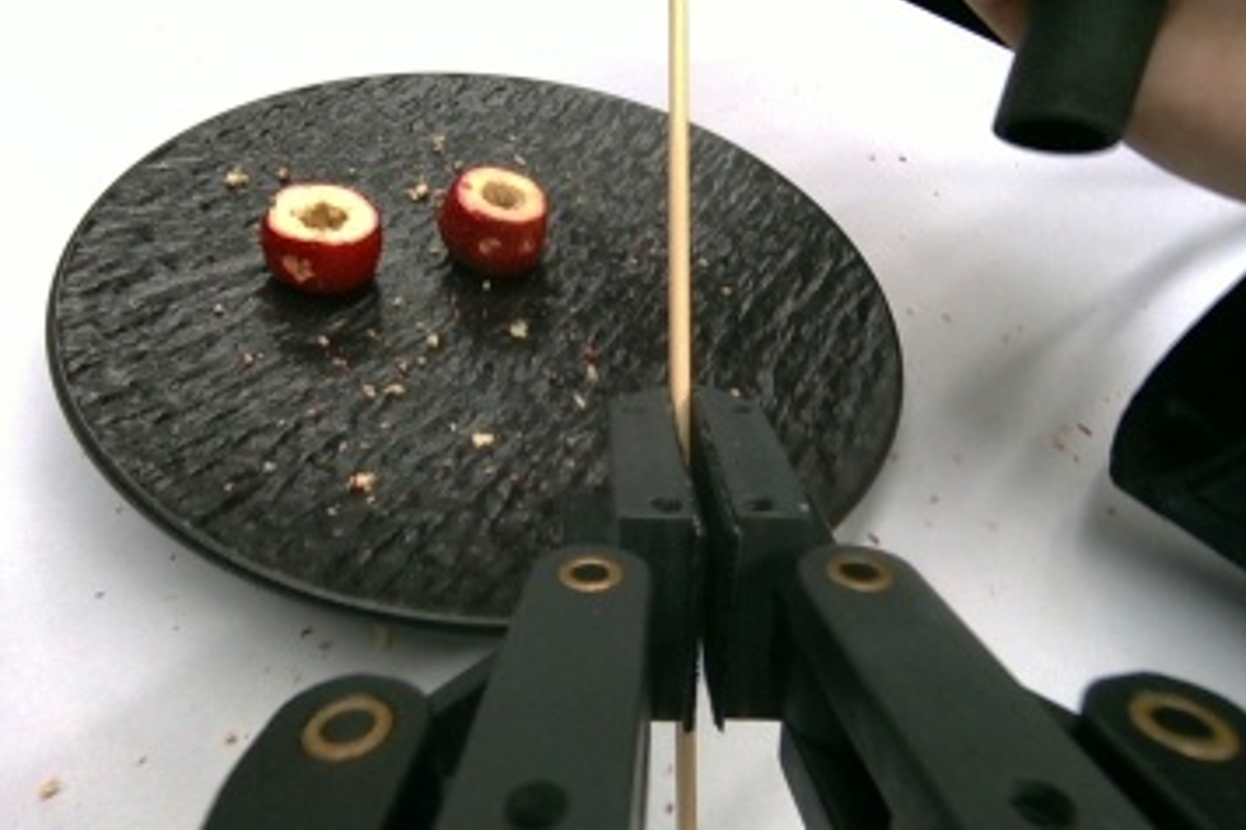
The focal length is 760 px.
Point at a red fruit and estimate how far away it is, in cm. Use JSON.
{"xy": [320, 222], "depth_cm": 19.8}
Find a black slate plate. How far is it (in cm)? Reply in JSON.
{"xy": [229, 376], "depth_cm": 16.8}
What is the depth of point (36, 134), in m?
0.239
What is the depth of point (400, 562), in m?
0.140
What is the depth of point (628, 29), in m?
0.372
